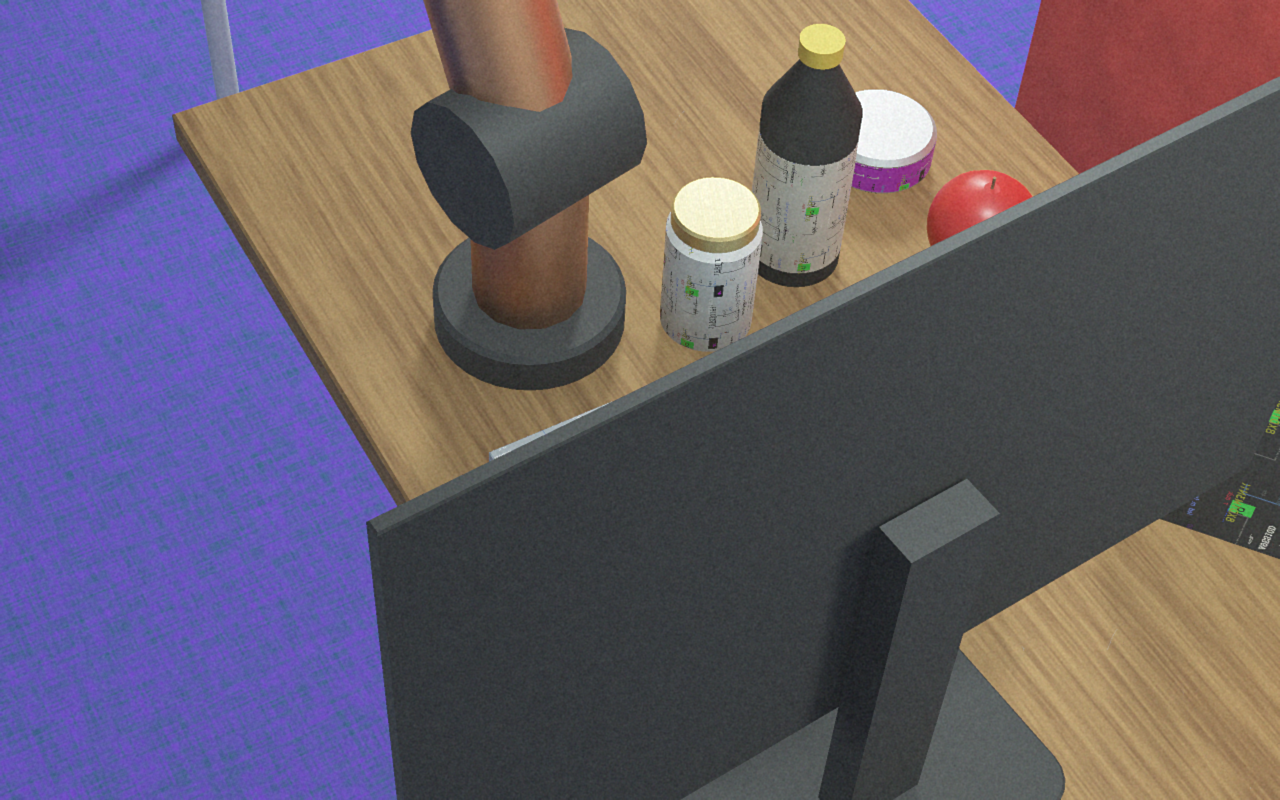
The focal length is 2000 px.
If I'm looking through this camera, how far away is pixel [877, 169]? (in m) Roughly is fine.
Roughly 1.5 m.
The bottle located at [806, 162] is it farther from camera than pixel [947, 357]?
Yes.
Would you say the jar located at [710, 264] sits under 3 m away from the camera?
Yes.
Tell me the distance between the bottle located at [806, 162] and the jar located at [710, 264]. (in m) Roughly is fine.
Roughly 0.1 m.
